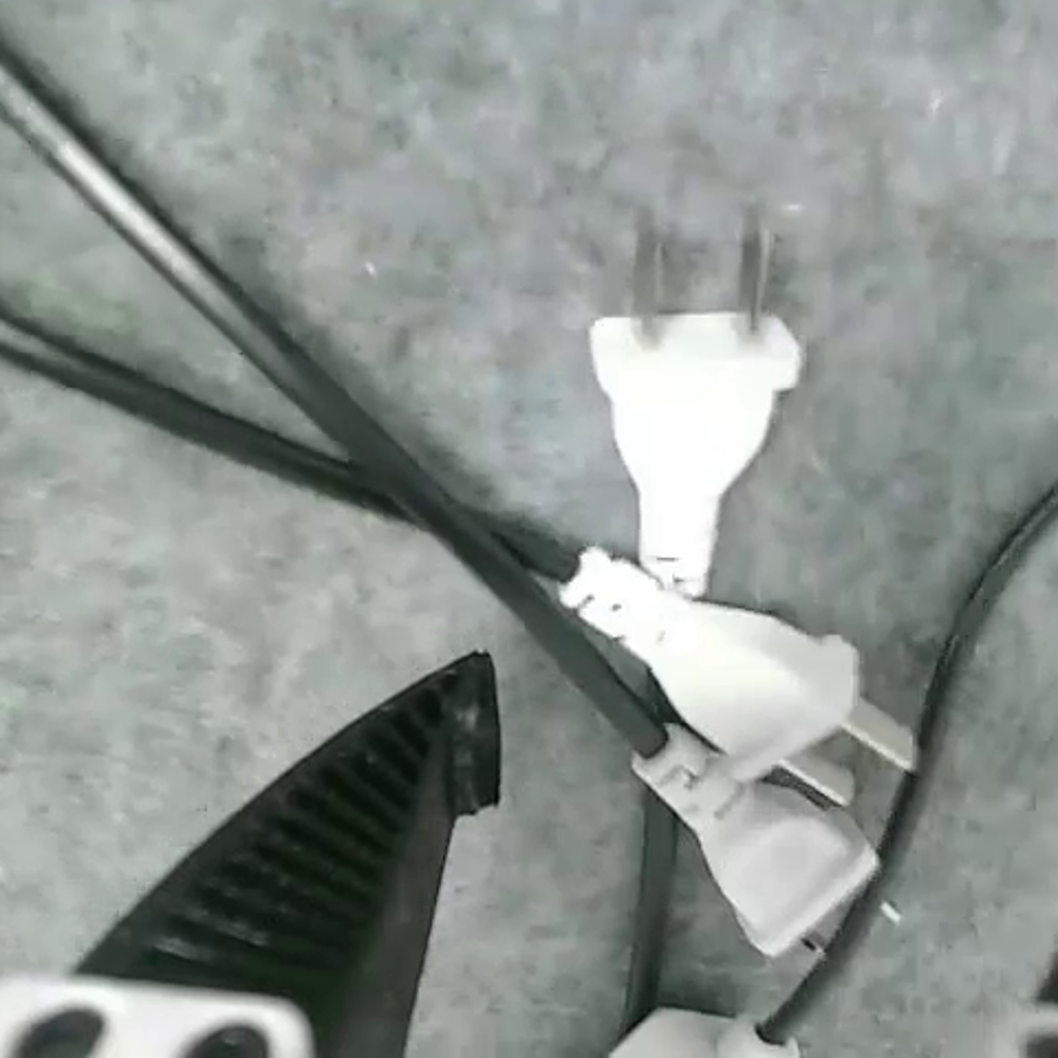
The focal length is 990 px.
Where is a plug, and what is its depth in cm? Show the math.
Position in the image: (695, 384)
Edges: (694, 313), (708, 575)
Size in pixels = √((708 - 694)² + (575 - 313)²) = 262 px
True size ≈ 3.5 cm
Depth = focal length · true size / size in pixels = 990 · 3.5 / 262 = 13.2 cm
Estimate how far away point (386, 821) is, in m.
0.098
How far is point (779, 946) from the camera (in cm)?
14.8
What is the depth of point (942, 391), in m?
0.127
